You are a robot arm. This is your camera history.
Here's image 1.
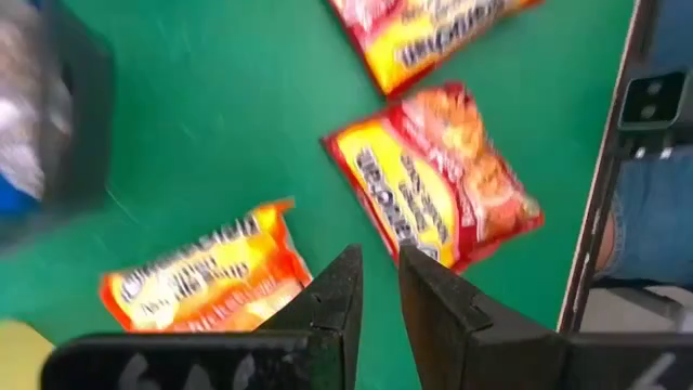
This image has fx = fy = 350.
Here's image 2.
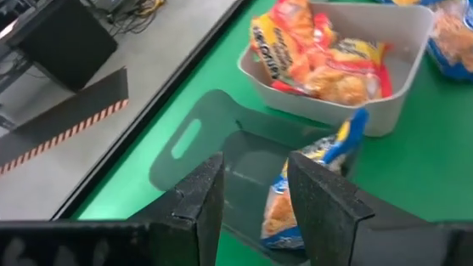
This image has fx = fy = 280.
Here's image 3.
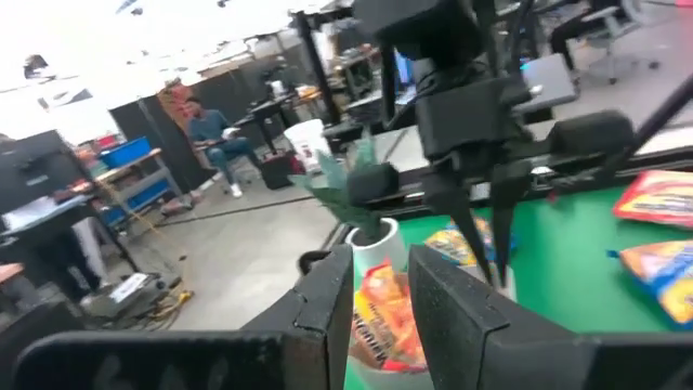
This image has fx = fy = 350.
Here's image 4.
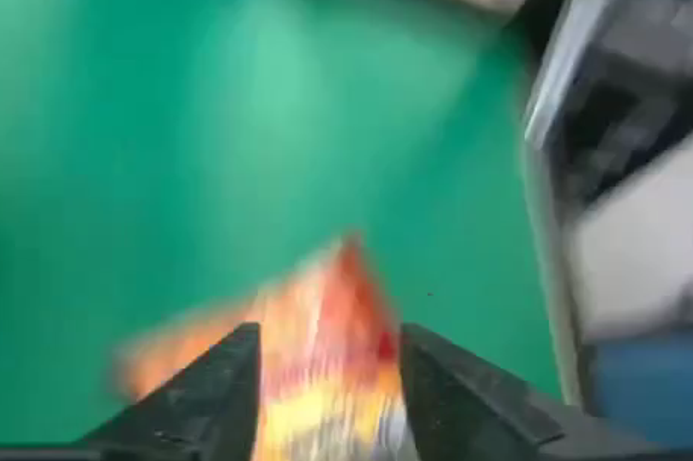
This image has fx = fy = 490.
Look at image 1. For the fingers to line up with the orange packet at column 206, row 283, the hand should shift 95 mm left.
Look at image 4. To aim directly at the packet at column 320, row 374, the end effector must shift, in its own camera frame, down.
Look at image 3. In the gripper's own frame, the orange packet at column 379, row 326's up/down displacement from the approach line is 223 mm down.
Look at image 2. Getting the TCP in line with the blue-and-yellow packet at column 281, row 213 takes 36 mm right and 118 mm down.
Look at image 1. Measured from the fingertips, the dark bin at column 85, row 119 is 190 mm away.
